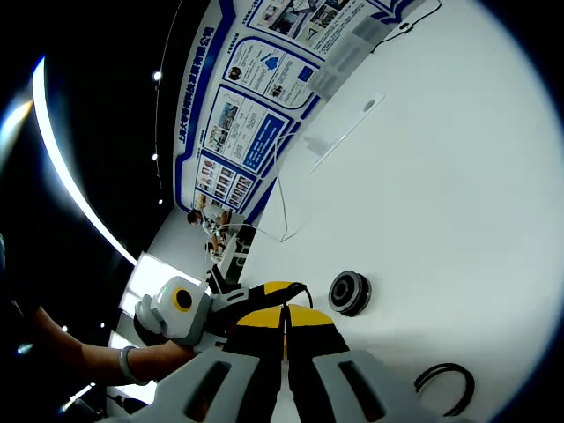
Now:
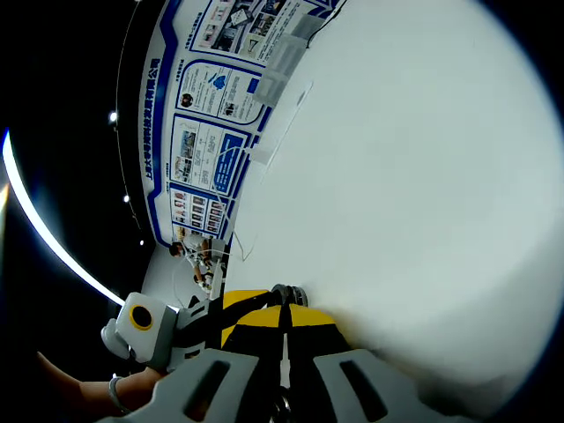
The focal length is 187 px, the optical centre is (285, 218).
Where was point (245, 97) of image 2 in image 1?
[295, 82]
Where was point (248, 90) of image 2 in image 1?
[299, 76]
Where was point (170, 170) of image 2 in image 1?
[204, 137]
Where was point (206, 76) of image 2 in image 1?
[259, 54]
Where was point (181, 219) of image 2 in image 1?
[204, 187]
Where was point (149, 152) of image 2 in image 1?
[187, 116]
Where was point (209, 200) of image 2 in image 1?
[237, 174]
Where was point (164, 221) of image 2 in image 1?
[187, 185]
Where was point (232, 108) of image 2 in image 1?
[279, 91]
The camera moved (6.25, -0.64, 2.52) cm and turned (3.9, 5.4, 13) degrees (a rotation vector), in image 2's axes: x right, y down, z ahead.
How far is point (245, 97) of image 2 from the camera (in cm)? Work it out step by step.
Same point in image 1: (295, 82)
Lens distortion: too large to triangulate
Estimated depth: about 170.5 cm
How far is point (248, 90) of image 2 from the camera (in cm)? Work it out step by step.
Same point in image 1: (299, 76)
Lens distortion: too large to triangulate
Estimated depth: about 164.1 cm
